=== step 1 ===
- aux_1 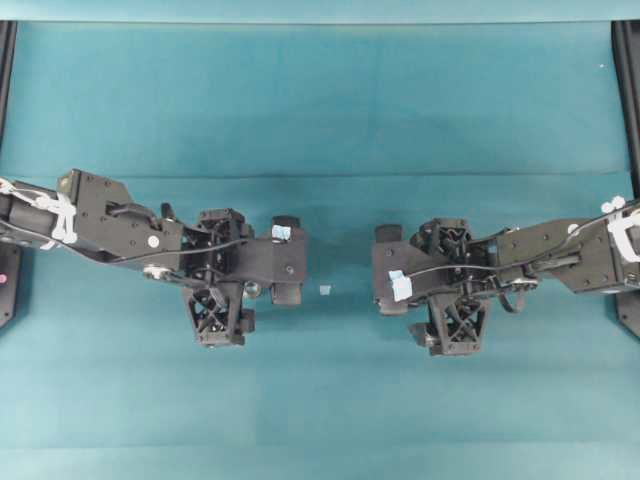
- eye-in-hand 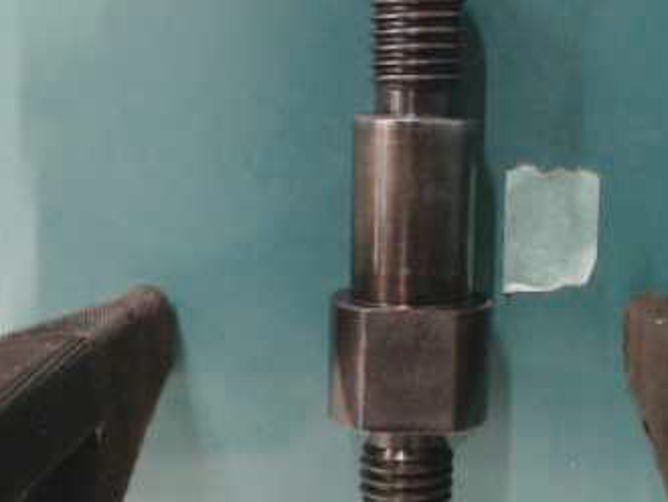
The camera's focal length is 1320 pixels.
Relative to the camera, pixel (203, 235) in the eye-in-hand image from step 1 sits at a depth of 166 millimetres.
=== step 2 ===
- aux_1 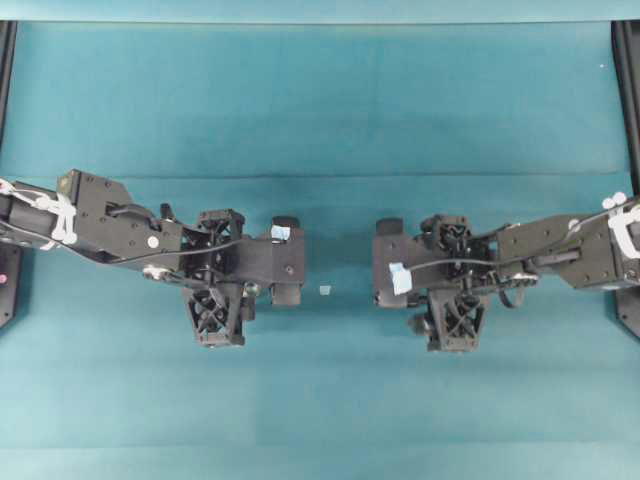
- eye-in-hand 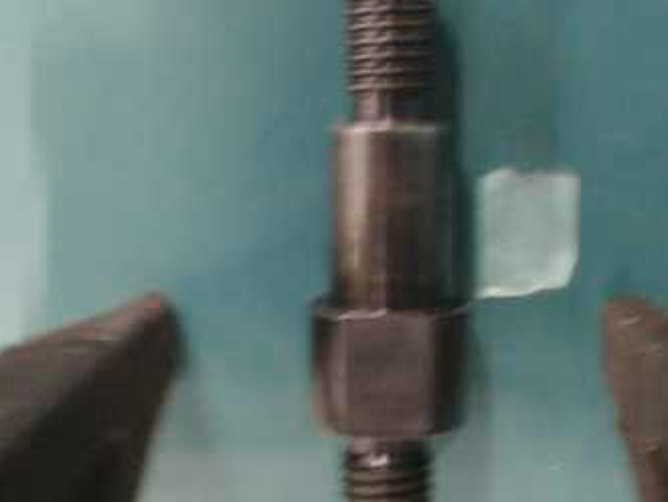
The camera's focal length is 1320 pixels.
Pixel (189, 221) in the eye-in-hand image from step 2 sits 167 millimetres from the camera.
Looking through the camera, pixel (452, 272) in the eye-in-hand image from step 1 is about 154 millimetres away.
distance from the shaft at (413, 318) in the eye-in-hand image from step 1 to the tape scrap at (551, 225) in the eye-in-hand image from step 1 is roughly 25 millimetres
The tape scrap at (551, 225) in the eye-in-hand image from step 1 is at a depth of 163 millimetres.
